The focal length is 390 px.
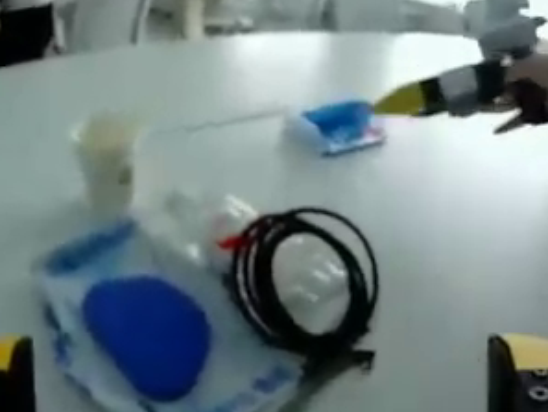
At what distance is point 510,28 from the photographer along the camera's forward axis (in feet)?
0.91

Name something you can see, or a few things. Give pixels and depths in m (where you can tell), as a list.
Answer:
- paper cup (106, 161): 0.326 m
- blue tissue pack (336, 122): 0.537 m
- coiled black cable (305, 278)
- clear plastic bottle (198, 228)

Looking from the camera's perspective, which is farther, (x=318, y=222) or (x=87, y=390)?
(x=318, y=222)

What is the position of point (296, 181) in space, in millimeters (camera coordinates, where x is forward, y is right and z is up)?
(447, 25, 27)

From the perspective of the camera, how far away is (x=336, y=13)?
139.3 cm

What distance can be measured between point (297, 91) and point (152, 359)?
23.49 inches

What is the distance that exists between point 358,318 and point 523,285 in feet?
0.63

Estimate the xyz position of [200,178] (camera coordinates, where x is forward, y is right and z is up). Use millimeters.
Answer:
(435, -83, 31)

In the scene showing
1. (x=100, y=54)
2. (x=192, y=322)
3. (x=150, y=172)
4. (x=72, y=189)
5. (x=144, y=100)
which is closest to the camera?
(x=192, y=322)

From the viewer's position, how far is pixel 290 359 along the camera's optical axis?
23.6cm

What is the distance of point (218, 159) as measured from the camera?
1.553 ft

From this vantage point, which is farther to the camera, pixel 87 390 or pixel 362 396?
pixel 362 396

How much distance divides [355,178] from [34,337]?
14.89 inches

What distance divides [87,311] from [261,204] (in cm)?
20.8

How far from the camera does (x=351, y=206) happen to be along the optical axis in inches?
16.33

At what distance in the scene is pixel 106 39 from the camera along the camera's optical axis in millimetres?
1508

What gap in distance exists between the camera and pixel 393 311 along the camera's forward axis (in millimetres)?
296

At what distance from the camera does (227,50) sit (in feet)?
3.18
